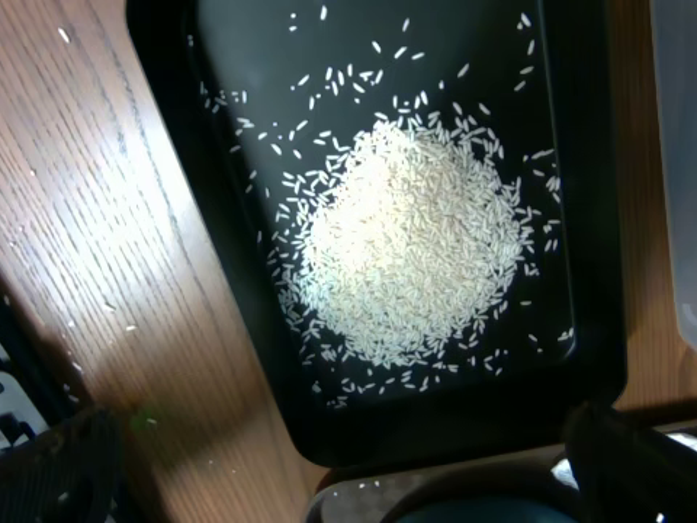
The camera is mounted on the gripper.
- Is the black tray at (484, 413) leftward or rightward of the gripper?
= right
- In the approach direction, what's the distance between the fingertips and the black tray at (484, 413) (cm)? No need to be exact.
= 15
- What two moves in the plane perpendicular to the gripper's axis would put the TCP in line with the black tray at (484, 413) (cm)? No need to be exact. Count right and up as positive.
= 9, -14
